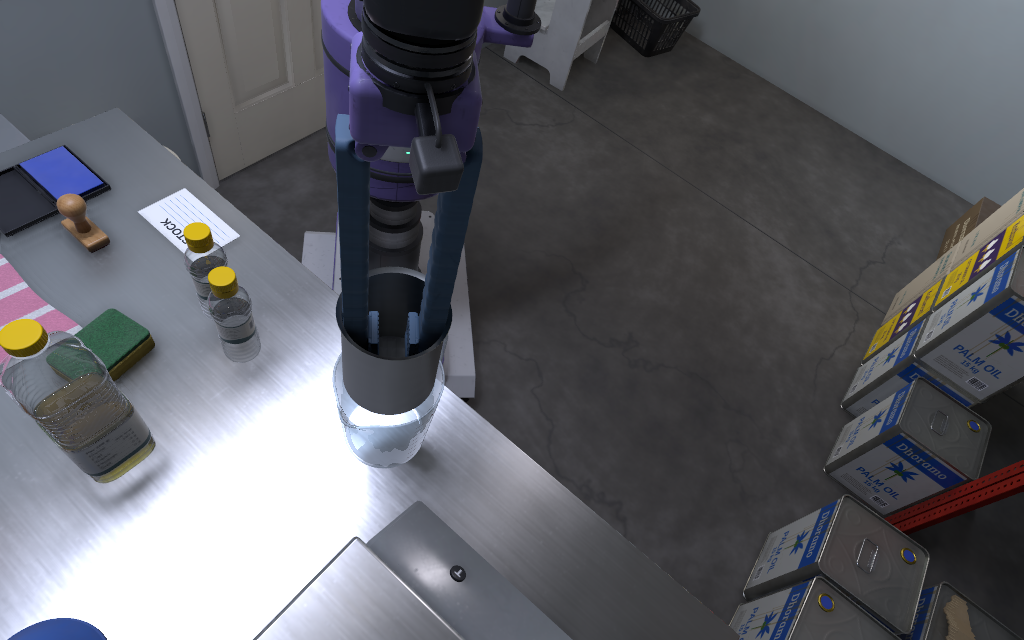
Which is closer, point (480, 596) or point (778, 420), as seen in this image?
point (480, 596)

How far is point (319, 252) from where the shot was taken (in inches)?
73.51

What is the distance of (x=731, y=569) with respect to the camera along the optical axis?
1.71 m

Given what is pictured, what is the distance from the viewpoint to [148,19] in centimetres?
156.4

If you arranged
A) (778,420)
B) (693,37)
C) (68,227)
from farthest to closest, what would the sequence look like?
(693,37) > (778,420) > (68,227)

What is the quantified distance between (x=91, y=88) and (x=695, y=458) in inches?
77.05

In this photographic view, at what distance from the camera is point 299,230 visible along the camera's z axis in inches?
81.21

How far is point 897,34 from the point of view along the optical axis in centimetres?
279.0

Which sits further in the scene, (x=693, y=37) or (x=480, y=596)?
(x=693, y=37)

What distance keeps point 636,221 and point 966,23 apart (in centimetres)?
170.7

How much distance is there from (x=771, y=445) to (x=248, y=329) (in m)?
1.73

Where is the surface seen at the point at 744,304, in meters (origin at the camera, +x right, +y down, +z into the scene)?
(0.874, -0.058, 2.297)

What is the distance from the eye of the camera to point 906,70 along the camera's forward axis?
2848 millimetres

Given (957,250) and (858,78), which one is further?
(858,78)

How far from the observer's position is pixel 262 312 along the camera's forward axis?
0.84 metres

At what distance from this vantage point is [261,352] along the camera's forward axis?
31.74 inches

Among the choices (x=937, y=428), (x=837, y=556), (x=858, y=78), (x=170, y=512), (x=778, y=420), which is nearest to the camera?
(x=170, y=512)

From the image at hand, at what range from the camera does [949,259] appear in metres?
2.19

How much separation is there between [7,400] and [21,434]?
5.0 cm

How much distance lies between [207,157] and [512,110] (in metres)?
1.27

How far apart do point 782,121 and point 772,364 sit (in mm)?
1530

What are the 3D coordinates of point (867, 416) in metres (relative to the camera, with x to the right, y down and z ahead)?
(1.125, 0.305, 1.933)

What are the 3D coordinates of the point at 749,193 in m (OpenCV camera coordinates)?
(1.043, -0.555, 2.682)
